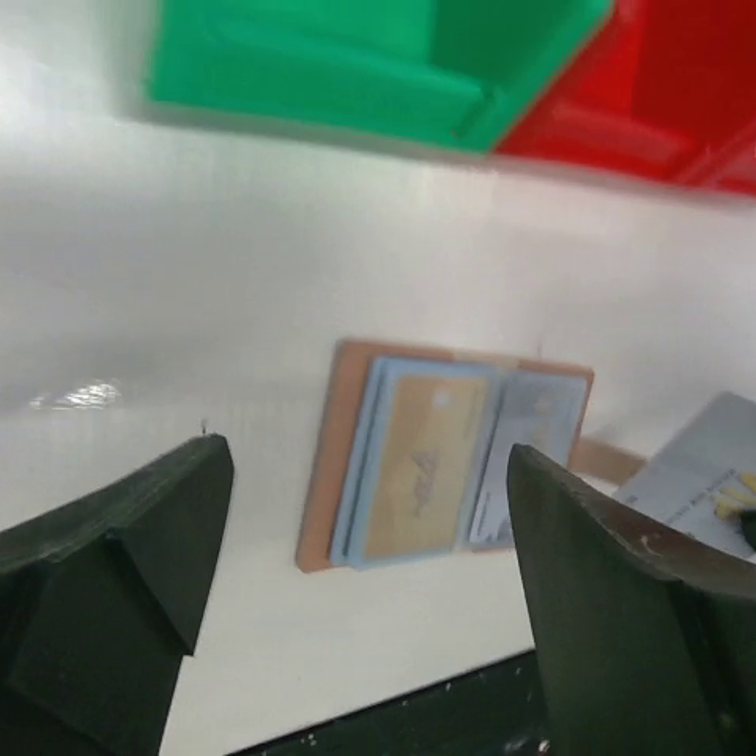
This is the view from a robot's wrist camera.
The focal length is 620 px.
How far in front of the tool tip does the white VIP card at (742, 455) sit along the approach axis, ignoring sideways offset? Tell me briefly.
Around 2.8 cm to go.
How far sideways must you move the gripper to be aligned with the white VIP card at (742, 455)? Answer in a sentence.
My estimate is 12.1 cm to the right.
